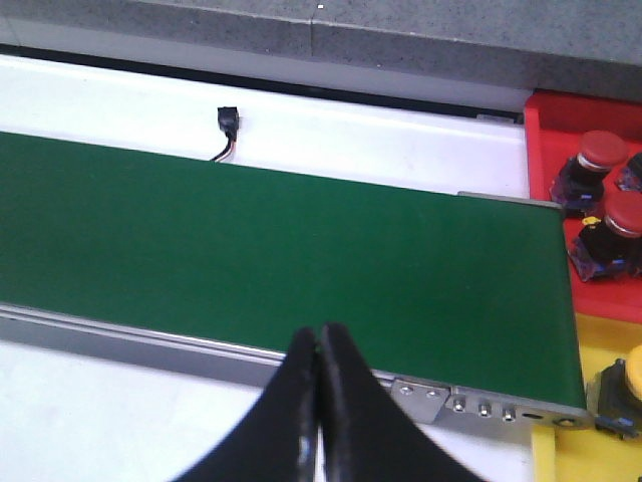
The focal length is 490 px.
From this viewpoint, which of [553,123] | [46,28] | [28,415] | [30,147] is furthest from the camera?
[46,28]

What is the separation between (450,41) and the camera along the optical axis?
44.9 cm

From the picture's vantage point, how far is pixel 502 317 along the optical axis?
31.5cm

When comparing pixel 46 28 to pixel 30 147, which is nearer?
pixel 30 147

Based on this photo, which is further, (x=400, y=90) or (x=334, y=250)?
(x=400, y=90)

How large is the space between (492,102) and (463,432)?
1.094ft

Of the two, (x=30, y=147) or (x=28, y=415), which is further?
(x=30, y=147)

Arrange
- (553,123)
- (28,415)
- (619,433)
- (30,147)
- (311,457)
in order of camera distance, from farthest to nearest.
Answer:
(553,123) → (30,147) → (28,415) → (619,433) → (311,457)

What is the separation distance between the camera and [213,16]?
48.4cm

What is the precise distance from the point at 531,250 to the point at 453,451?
0.478ft

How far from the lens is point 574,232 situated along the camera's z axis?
0.434 meters

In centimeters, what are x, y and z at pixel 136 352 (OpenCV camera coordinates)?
(-12.3, 8.4, 33.9)

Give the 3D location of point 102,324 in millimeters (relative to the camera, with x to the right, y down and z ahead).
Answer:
(-136, 60, 315)

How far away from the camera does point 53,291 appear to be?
327 millimetres

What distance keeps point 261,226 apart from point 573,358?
0.218m

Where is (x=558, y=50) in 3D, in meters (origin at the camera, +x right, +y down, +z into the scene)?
(0.211, -0.157, 0.438)

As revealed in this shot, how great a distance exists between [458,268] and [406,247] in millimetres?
38

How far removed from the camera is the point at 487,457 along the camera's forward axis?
32.9 cm

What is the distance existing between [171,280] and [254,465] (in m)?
0.283

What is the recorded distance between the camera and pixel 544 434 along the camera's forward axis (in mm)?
310

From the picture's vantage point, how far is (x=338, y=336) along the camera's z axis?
10.6 cm

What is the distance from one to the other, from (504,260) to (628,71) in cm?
23.3

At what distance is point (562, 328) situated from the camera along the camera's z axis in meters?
0.311
